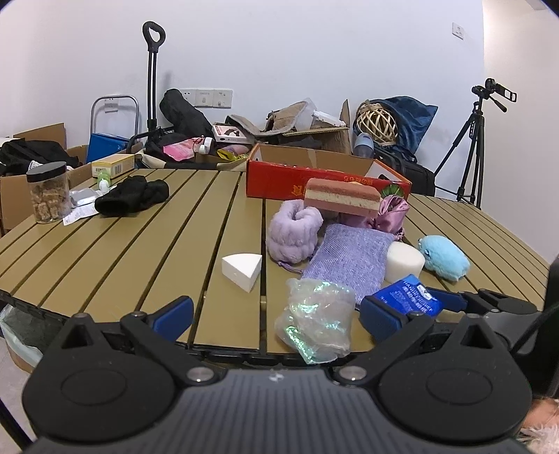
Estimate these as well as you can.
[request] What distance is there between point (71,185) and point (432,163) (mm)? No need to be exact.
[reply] ~1662 mm
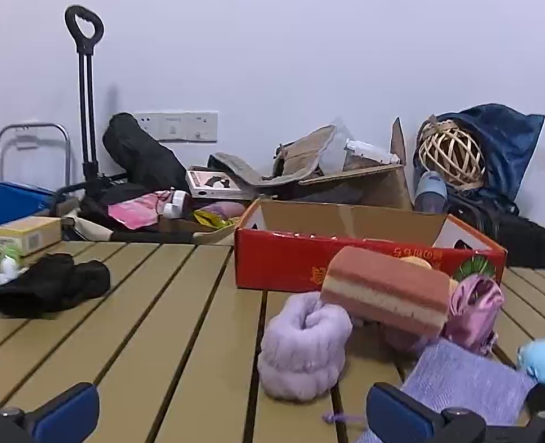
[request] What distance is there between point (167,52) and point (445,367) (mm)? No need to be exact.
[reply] ~1185 mm
